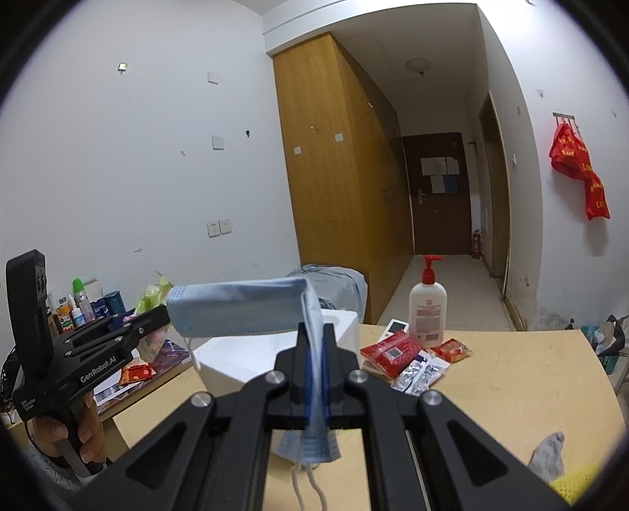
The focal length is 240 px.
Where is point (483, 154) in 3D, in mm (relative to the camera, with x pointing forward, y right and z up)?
(2356, 2226, 1497)

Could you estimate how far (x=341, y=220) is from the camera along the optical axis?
178.1 centimetres

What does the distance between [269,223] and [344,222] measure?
21.83 inches

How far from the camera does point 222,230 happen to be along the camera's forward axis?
4.470 ft

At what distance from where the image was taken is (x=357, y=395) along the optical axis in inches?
2.91

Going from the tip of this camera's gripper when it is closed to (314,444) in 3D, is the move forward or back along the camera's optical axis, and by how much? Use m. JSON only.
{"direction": "back", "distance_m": 0.055}

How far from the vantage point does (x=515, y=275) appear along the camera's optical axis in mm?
1580

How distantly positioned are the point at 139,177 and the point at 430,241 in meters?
4.052

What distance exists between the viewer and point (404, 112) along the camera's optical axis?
3.309 meters

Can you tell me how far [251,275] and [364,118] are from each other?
64.66 inches

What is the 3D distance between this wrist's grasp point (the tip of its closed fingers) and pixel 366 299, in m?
1.795

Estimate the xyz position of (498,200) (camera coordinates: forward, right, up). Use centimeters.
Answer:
(211.1, 211.1, 77.4)

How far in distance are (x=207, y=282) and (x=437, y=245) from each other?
145.32 inches

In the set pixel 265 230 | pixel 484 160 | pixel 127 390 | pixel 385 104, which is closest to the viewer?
pixel 127 390

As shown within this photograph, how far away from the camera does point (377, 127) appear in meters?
2.193

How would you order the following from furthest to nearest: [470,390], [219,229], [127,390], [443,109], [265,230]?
[443,109], [265,230], [219,229], [127,390], [470,390]

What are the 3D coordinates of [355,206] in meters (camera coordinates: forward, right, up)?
(1.690, 0.289, 0.445)

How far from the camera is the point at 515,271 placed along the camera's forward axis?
61.26 inches

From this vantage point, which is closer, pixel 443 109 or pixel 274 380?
pixel 274 380

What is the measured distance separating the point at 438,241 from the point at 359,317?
279.6cm

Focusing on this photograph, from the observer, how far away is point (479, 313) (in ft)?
5.941

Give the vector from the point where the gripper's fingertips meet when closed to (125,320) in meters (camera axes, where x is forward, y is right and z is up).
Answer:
(0.033, -0.170, -0.011)

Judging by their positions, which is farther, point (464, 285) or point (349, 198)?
point (464, 285)

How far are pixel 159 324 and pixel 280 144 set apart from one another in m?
1.935

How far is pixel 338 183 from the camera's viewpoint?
5.581 ft

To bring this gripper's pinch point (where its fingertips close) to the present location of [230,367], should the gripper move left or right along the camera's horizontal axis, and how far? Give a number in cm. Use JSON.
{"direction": "left", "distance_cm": 9.8}
